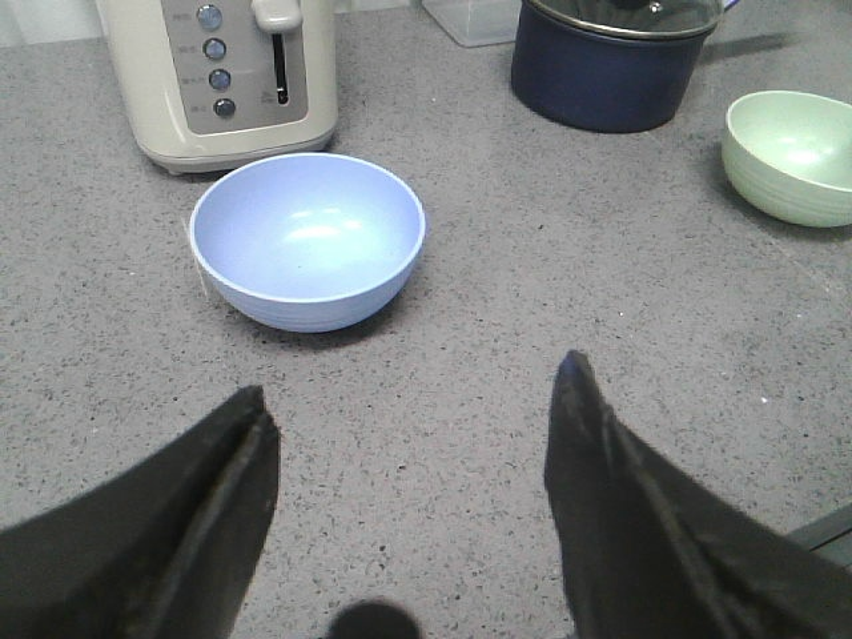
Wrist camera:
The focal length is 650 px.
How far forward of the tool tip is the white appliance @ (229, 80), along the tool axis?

35.9 cm

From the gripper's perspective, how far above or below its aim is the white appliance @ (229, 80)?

5.0 cm up

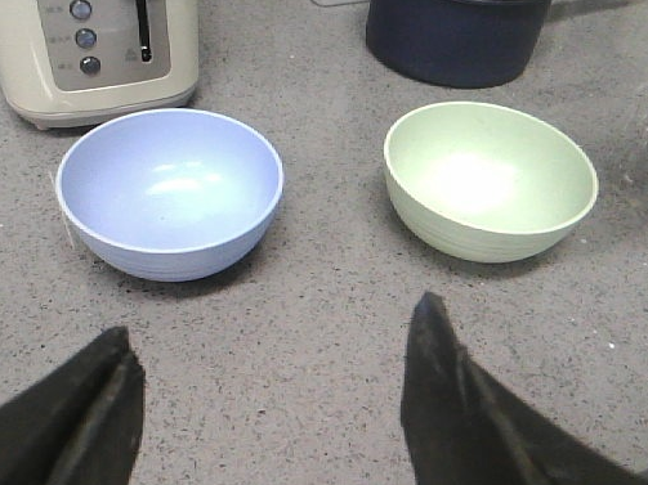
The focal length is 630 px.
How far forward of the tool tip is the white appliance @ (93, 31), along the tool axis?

35.6 cm

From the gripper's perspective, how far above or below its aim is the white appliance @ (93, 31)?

5.0 cm up

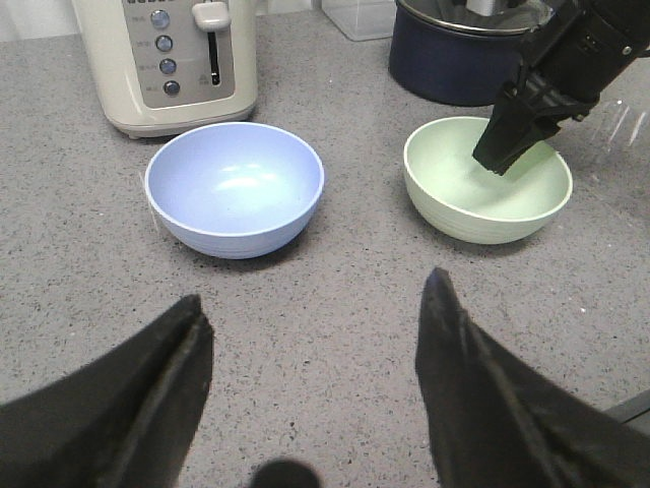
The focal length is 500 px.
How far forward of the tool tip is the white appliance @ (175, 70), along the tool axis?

36.1 cm

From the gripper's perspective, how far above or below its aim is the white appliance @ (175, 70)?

4.3 cm up

